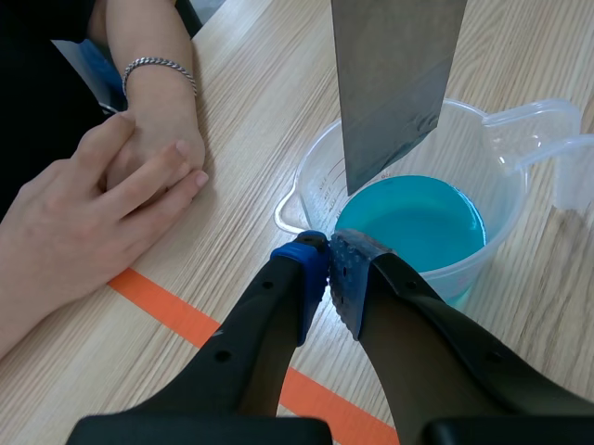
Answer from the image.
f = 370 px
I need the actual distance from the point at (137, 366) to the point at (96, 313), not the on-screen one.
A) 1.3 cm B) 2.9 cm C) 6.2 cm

C) 6.2 cm

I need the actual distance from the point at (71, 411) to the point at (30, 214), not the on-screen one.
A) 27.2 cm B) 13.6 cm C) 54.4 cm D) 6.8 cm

B) 13.6 cm

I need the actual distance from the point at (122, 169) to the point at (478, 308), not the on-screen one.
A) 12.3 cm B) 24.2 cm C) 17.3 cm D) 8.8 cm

B) 24.2 cm

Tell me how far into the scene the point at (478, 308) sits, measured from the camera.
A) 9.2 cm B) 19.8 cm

B) 19.8 cm

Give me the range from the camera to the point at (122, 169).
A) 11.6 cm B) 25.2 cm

B) 25.2 cm

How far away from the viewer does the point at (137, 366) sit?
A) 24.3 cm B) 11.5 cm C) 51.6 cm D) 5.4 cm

A) 24.3 cm

